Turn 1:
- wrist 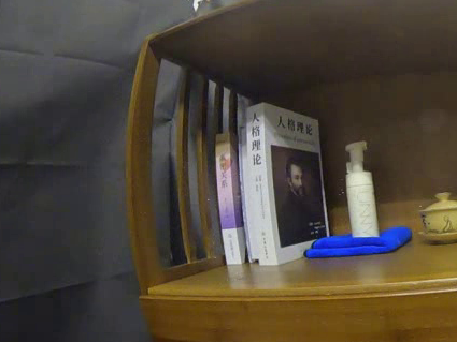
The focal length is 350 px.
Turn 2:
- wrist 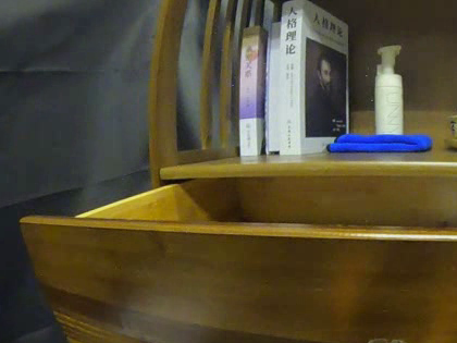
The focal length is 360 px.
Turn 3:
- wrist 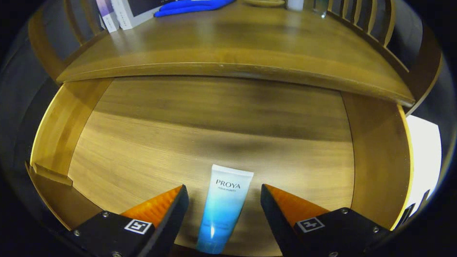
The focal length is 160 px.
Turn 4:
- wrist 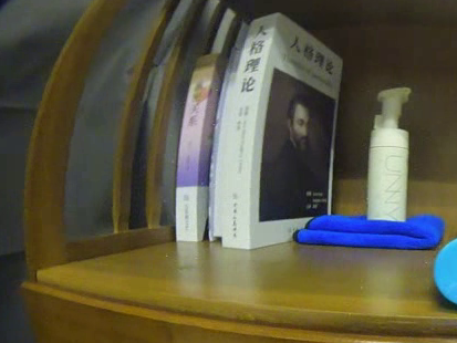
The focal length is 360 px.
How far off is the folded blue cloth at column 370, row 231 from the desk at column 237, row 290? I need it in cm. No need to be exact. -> Around 19 centimetres, point to point.
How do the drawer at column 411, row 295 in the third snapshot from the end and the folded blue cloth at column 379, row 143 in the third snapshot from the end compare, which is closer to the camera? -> The drawer.
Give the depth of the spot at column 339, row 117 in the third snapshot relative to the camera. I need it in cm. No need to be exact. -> 21 centimetres or so.
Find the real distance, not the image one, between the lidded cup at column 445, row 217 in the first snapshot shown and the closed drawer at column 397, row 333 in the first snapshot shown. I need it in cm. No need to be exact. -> Close to 28 centimetres.
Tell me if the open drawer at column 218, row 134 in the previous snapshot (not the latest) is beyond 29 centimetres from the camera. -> No.
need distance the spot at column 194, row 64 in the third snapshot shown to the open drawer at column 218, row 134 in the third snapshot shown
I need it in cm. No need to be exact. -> Best guess: 12 centimetres.
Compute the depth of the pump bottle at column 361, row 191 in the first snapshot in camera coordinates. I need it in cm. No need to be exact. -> Approximately 53 centimetres.
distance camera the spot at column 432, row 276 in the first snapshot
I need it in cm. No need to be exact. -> The depth is 25 centimetres.
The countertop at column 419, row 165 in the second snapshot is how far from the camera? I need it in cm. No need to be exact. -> Somewhere near 26 centimetres.
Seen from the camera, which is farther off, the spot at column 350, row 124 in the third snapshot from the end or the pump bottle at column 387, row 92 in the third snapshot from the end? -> The spot at column 350, row 124 in the third snapshot from the end is more distant.
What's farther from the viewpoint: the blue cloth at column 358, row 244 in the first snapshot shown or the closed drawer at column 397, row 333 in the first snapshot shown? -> The blue cloth is further.
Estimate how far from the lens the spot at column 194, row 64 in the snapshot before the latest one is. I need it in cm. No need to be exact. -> Roughly 11 centimetres from the viewpoint.
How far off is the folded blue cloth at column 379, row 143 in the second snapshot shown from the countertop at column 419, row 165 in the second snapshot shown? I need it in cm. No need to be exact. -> I get 21 centimetres.
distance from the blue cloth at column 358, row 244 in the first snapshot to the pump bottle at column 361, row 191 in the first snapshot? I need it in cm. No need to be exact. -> Approximately 11 centimetres.
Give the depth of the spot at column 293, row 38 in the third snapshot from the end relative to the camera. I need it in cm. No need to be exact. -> It's about 47 centimetres away.
